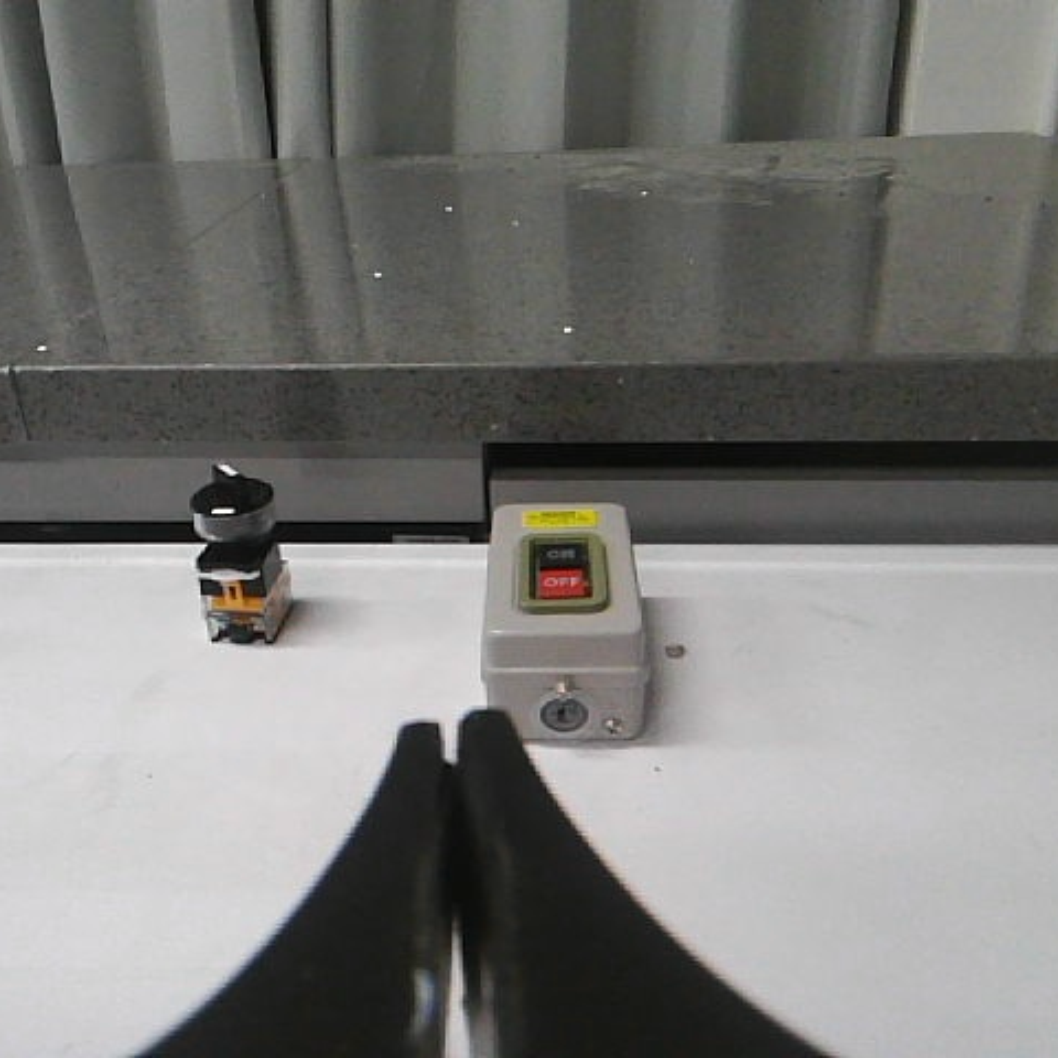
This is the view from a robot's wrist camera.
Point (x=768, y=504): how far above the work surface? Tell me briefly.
Its height is 1.9 centimeters.
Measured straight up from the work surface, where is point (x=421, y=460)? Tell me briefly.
Its height is 4.2 centimeters.
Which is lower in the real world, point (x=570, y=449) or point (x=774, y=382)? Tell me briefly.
Point (x=570, y=449) is lower.
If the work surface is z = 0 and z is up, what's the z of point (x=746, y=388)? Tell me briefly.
It's 8.4 centimeters up.
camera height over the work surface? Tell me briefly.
The camera is at 25.8 centimeters.
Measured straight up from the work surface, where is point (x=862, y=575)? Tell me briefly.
Its height is 0.0 centimeters.
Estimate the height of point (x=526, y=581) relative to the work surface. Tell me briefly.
Its height is 5.1 centimeters.
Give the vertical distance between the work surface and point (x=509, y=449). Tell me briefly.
It's 4.7 centimeters up.
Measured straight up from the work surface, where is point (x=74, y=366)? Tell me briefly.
Its height is 9.5 centimeters.
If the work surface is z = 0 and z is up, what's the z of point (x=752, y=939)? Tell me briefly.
Its height is 0.0 centimeters.
